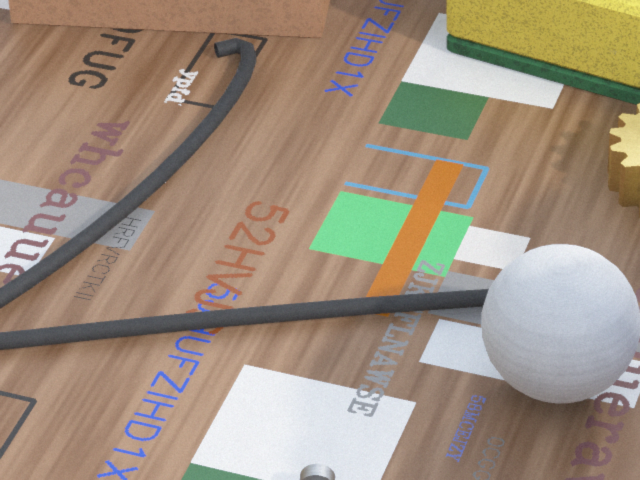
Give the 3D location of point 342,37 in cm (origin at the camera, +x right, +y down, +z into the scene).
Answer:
(0.7, -6.7, 78.8)

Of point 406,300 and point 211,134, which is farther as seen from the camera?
point 211,134

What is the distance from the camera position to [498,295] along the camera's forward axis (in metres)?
0.635

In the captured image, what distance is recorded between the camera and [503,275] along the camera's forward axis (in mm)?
638

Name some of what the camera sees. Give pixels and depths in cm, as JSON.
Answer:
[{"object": "ball", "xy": [561, 323], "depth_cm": 62.3}]

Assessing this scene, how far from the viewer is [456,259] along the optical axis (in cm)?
69.9

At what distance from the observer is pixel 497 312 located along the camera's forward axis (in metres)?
0.633

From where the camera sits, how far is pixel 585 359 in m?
0.625

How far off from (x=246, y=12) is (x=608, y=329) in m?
0.212

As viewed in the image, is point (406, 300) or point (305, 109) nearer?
point (406, 300)

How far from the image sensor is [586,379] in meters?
0.629

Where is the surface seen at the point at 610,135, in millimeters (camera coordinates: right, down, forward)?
(87, -31, 719)

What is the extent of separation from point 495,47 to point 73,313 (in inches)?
6.83

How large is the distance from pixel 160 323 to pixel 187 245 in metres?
0.040

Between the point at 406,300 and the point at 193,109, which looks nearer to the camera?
the point at 406,300

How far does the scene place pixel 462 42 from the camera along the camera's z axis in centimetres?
77.4

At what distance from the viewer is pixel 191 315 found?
67.6 centimetres

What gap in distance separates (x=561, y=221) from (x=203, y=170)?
0.367 feet
